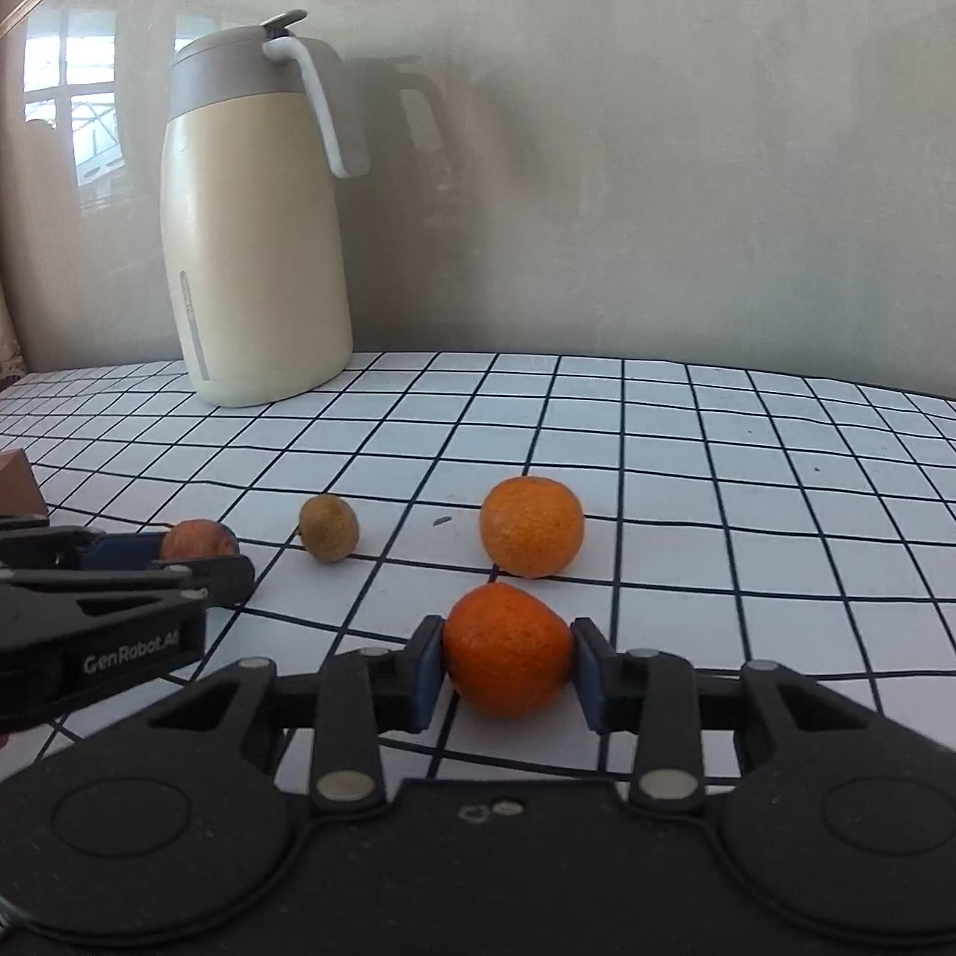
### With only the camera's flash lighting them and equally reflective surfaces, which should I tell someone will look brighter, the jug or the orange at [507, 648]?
the orange

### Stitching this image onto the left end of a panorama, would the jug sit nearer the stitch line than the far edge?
no

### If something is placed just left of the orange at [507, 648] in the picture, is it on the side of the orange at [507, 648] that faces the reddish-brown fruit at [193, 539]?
yes

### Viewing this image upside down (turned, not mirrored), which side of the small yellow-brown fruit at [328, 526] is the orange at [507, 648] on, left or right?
left

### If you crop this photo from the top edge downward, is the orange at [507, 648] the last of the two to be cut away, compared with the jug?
yes

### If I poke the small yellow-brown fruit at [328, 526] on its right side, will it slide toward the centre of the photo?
no

